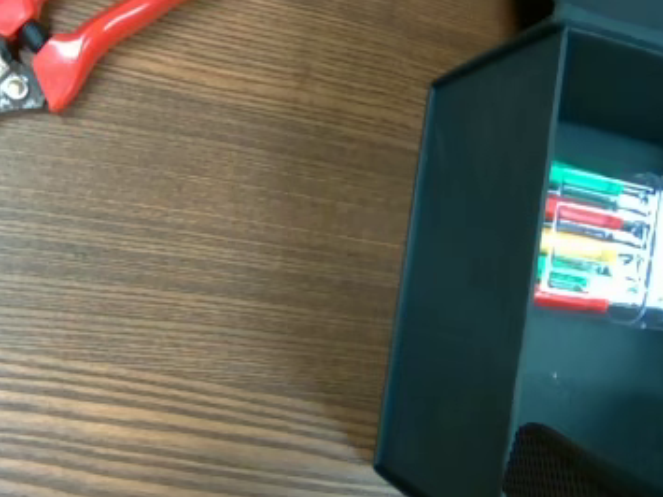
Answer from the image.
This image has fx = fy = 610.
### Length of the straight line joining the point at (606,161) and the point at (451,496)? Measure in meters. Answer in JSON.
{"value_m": 0.187}

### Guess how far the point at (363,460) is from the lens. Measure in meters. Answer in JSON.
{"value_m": 0.280}

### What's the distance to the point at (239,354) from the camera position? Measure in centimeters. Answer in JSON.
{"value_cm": 25.9}

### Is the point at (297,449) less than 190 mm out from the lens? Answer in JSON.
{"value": false}

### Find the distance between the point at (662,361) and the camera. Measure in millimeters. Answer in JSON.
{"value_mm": 338}

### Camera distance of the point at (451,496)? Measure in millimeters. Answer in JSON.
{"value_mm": 229}

